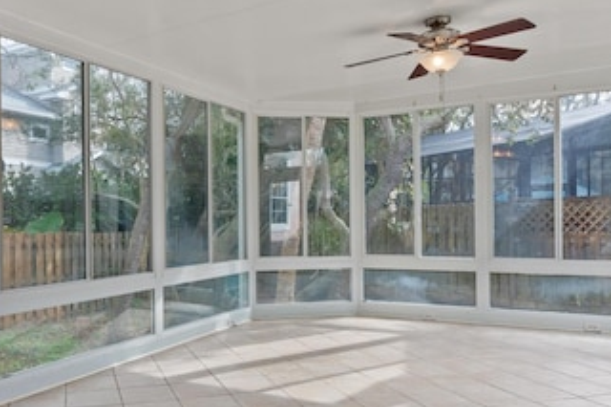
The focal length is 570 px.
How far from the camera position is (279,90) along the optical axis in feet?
21.3

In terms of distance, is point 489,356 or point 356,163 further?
point 356,163

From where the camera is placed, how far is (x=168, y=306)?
5418 mm

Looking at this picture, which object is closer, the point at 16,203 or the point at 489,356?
the point at 16,203

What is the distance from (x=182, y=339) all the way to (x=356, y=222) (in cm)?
277

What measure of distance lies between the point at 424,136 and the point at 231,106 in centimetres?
235

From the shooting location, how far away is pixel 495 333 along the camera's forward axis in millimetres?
6337

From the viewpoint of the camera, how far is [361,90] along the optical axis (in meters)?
6.75

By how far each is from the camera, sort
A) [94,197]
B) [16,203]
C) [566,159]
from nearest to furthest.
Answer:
[16,203]
[94,197]
[566,159]

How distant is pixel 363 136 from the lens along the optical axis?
742 centimetres

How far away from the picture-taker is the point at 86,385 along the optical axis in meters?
4.12

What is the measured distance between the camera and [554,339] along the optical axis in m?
6.11

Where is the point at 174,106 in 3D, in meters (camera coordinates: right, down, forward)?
(-1.33, -0.98, 5.63)

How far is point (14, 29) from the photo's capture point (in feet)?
12.4

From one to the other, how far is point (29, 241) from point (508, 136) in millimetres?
5276

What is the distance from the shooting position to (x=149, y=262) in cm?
517

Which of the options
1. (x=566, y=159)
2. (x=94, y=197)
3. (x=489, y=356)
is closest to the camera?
(x=94, y=197)

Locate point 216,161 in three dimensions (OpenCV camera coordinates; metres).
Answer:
(-1.02, -0.47, 6.34)

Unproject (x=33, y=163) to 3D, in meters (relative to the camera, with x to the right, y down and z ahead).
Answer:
(-2.01, -0.30, 3.96)

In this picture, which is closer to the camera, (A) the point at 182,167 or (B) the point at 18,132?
(B) the point at 18,132

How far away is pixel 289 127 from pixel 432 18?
10.3ft

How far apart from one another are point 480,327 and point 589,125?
2412 millimetres

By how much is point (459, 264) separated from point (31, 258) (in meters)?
4.81
